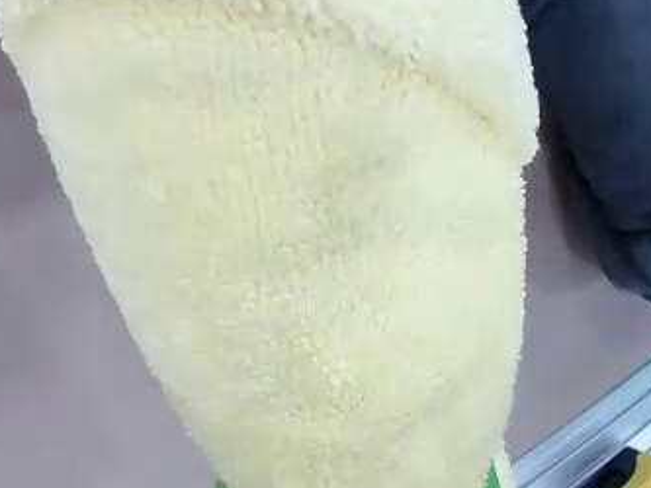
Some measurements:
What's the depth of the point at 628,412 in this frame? 582 mm
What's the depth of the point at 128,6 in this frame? 72 mm
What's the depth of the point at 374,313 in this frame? 94 mm
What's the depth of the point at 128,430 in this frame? 283 mm
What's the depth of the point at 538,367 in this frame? 356 mm
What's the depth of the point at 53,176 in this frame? 264 mm
